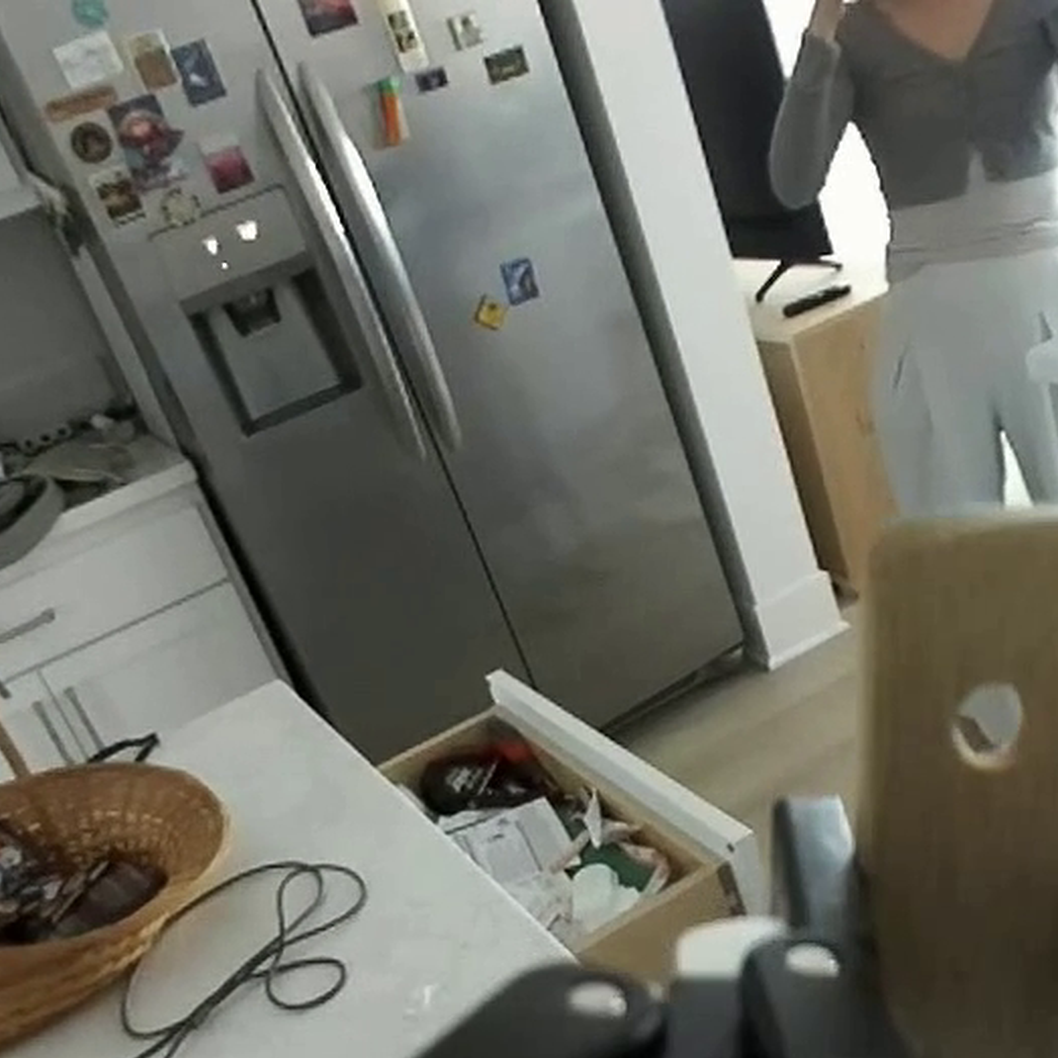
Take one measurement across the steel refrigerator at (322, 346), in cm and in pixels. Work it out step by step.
True size ≈ 89.8 cm
Opposite edges: (162, 407), (615, 237)
Size in pixels = √((615 - 162)² + (407 - 237)²) = 484 px
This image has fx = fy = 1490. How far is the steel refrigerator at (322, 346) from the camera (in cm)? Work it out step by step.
Distance = focal length × true size / size in pixels = 1490 × 89.8 / 484 = 276.5 cm
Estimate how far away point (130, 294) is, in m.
2.462
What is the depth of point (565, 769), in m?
1.447
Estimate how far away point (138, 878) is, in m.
1.186
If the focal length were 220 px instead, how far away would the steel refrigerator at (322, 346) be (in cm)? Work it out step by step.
Distance = focal length × true size / size in pixels = 220 × 89.8 / 484 = 40.8 cm
